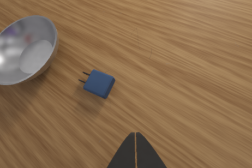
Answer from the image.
EE-frame delta to the bowl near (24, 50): Left 20 cm, up 8 cm and forward 15 cm
EE-frame delta to the charger: Left 5 cm, up 3 cm and forward 8 cm
